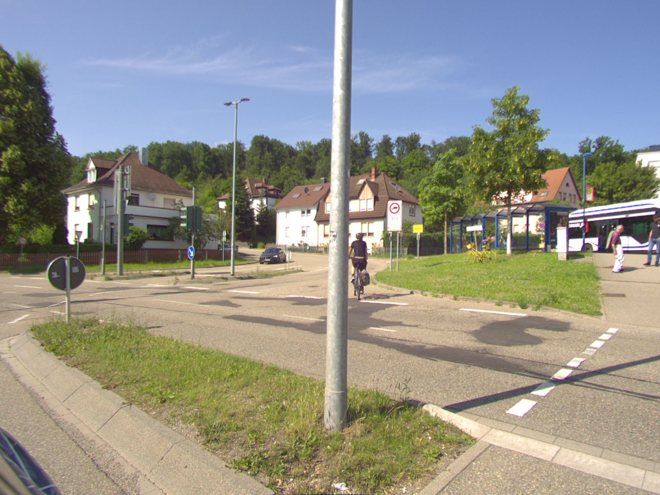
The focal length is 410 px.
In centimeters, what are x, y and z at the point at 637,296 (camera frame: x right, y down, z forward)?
(727, 113, 956)

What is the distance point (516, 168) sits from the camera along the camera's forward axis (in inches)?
761

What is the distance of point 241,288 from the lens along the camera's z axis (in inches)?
615

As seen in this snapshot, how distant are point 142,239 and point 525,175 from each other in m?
29.6

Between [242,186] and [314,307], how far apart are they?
223ft

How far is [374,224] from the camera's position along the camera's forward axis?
2104 inches

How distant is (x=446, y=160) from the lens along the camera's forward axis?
28.1 m

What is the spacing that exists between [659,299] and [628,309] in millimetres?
1330

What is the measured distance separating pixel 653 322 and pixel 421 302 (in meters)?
4.76

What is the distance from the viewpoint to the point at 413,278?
51.6 feet

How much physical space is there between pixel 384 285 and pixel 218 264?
2312 cm

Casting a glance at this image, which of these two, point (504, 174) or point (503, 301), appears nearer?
point (503, 301)

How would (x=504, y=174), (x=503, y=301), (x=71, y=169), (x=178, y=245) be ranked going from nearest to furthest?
(x=503, y=301) → (x=504, y=174) → (x=71, y=169) → (x=178, y=245)

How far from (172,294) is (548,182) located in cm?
1721

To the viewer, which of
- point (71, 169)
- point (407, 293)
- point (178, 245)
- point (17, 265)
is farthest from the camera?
point (178, 245)

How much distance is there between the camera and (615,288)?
1083 centimetres

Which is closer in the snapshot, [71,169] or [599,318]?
[599,318]

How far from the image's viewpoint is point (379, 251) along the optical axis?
50554 millimetres

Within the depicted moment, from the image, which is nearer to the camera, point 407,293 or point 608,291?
point 608,291

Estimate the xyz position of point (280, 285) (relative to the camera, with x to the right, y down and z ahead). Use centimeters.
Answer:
(-201, 149, 1676)

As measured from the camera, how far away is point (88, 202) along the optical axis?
142 ft

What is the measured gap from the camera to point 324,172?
3090mm

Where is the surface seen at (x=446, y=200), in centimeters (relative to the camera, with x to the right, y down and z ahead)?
(801, -314, 2798)
